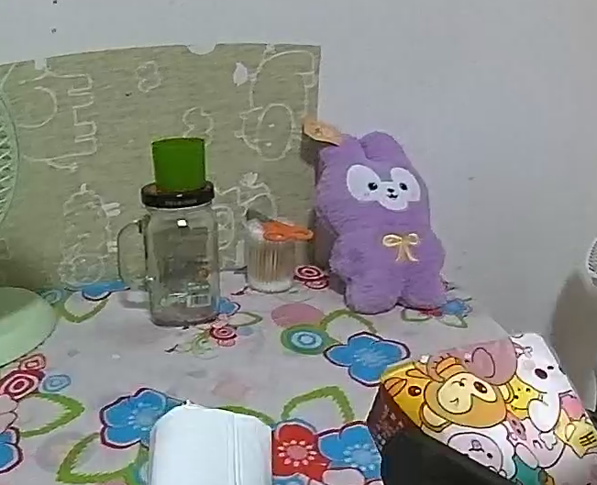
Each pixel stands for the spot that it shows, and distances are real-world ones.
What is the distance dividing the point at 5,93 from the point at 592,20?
809 mm

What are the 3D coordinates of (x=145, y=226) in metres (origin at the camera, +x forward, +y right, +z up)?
(0.538, -0.147, 0.018)

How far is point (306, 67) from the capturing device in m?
0.664

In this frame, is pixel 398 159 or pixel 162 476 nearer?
pixel 162 476

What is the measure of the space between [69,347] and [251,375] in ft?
0.621

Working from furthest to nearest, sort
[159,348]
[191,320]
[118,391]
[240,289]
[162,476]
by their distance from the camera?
[240,289], [191,320], [159,348], [118,391], [162,476]

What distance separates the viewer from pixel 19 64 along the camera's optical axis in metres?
0.564

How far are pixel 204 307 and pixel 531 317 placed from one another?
0.589 metres

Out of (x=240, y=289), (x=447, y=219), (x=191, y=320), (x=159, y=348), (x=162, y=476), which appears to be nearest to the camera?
(x=162, y=476)

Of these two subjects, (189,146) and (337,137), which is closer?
(189,146)

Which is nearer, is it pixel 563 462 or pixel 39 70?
pixel 563 462

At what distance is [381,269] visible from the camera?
604 millimetres

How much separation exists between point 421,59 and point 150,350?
493 mm

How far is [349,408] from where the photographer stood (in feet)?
1.465

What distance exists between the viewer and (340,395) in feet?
1.524

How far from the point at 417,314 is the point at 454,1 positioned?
416 millimetres

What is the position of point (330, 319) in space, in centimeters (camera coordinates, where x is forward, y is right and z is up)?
(59.4, 3.4, -8.1)

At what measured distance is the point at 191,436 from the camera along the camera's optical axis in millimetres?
116

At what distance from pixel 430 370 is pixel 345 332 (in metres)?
0.444

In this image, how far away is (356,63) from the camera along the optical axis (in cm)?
67.8

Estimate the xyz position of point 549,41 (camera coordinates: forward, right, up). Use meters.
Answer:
(0.736, 0.367, 0.312)

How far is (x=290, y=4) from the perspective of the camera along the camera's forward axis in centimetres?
63.2

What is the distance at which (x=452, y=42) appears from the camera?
2.300 ft
